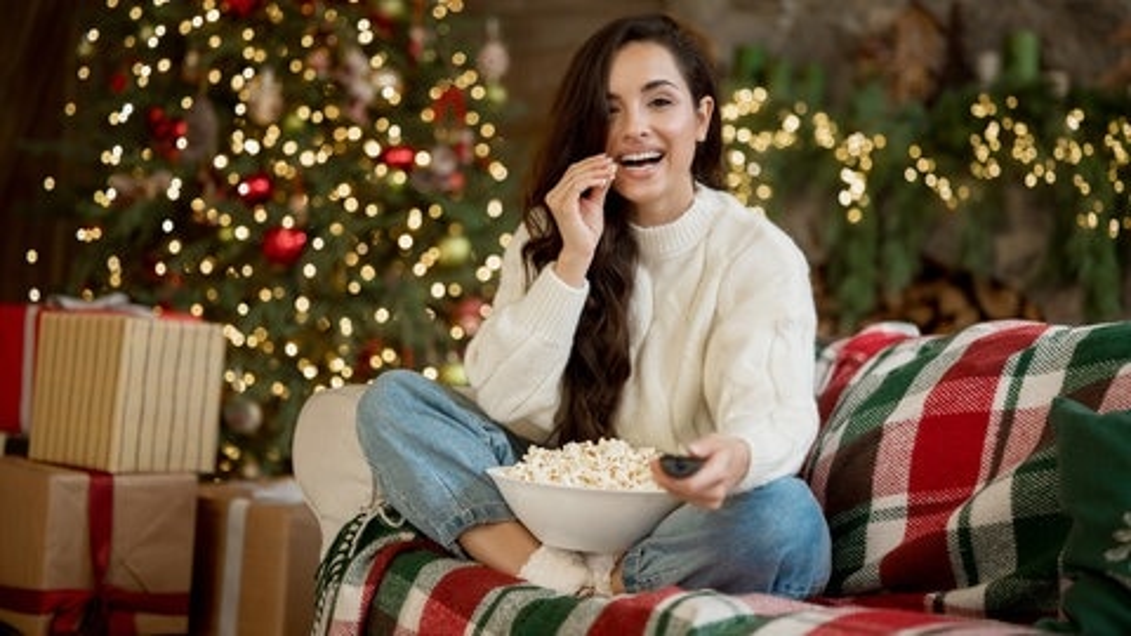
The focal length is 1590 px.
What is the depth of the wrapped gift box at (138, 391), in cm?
277.3
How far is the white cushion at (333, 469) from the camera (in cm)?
218.8
